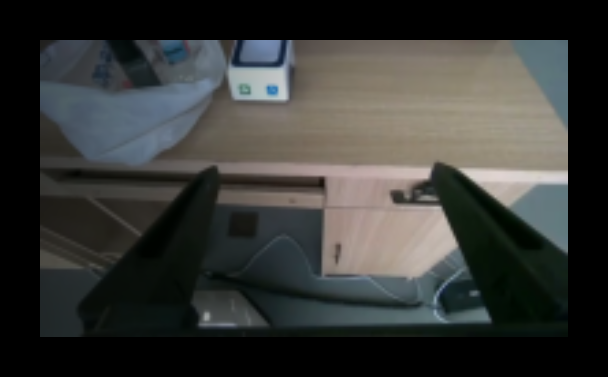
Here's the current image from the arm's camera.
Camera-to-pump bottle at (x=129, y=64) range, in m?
About 0.362 metres.

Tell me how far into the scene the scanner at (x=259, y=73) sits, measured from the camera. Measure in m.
About 0.418 metres.

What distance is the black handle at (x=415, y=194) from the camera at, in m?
About 0.451 metres.

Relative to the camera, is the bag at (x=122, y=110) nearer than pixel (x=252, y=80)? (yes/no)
Yes.

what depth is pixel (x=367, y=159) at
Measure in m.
About 0.392 metres.

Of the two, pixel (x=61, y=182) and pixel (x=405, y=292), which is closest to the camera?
Pixel (x=61, y=182).

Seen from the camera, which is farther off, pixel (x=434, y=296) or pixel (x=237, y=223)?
Pixel (x=237, y=223).

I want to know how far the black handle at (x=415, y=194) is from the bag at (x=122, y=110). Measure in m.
About 0.451 metres.

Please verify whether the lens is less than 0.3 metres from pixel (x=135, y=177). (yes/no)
No.

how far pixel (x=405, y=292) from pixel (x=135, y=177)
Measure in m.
About 0.924 metres.

